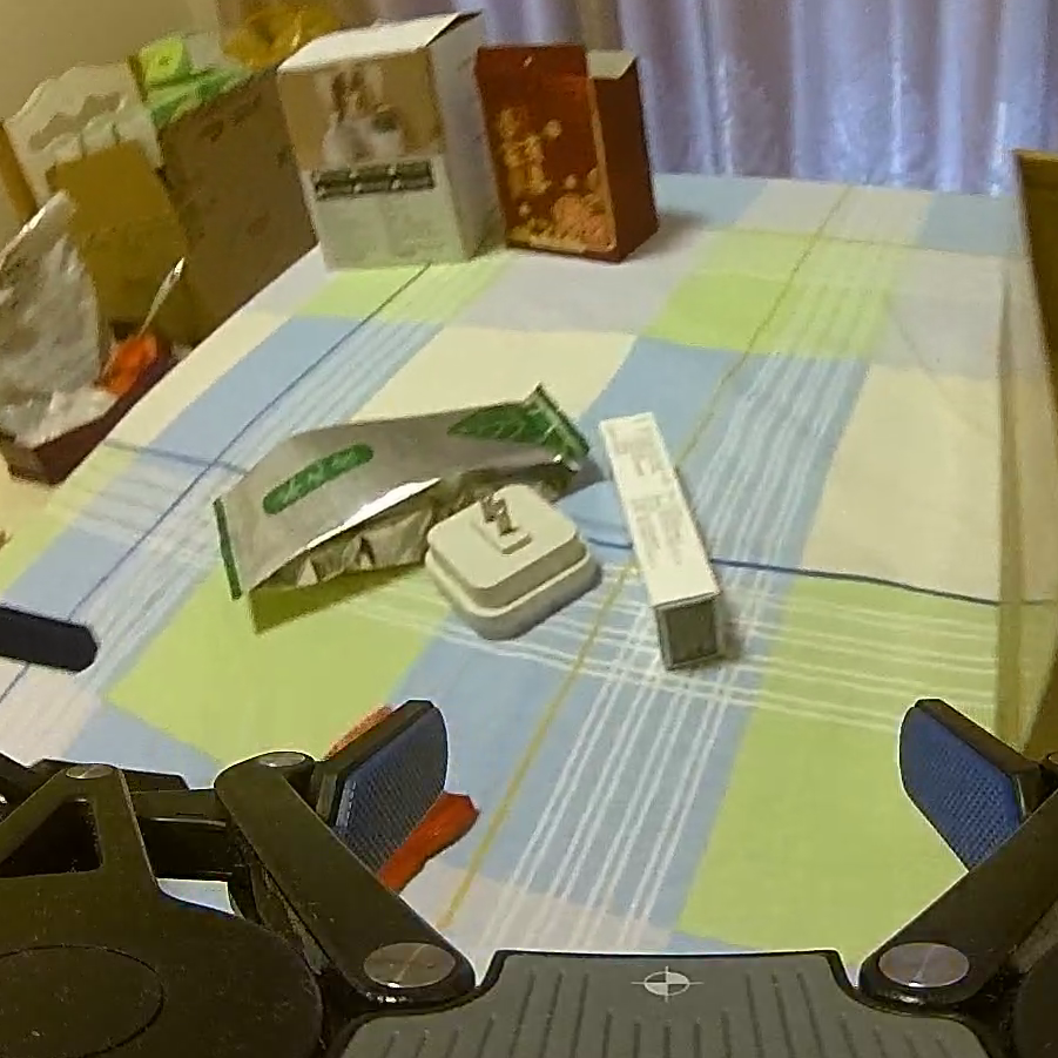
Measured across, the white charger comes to 0.064 m.
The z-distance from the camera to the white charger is 0.372 m.
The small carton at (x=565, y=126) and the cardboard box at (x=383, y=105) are 0.141 m apart.
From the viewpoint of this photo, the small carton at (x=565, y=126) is 0.570 m away.
